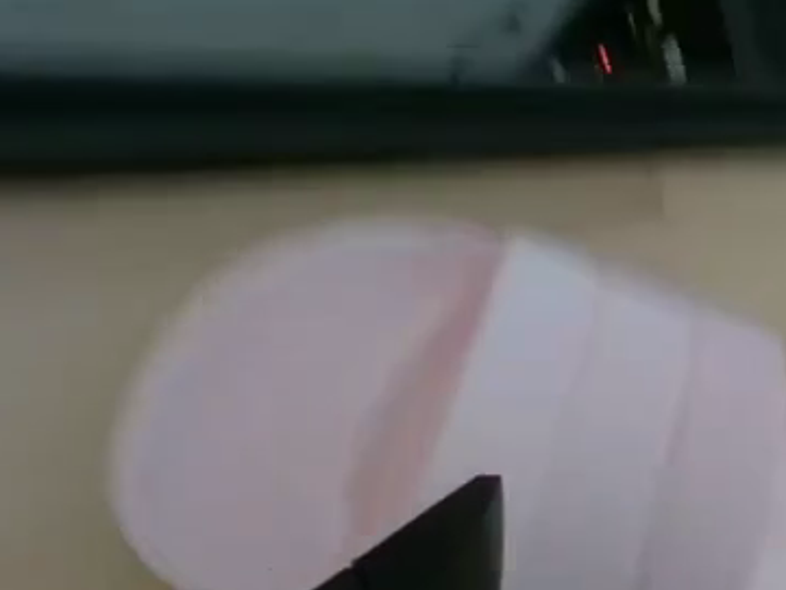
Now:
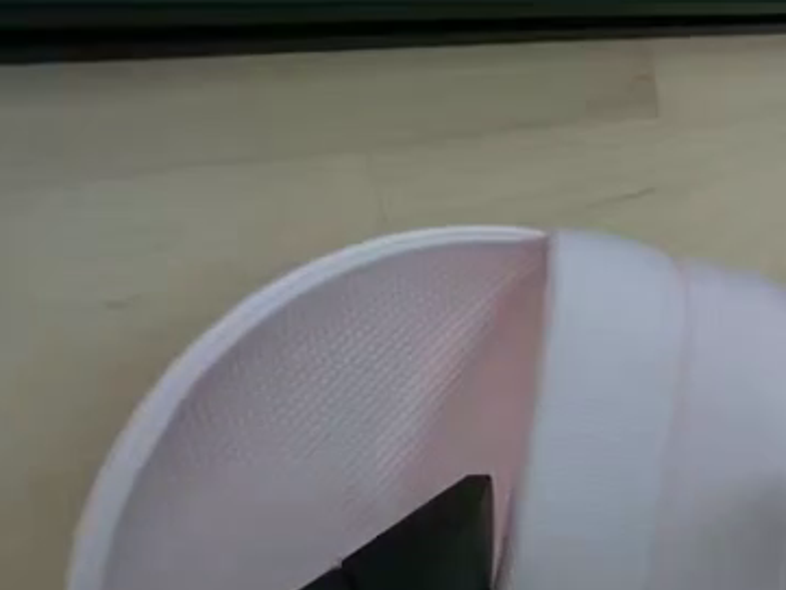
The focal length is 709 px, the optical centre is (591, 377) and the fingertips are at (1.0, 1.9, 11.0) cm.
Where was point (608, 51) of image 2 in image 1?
[621, 168]
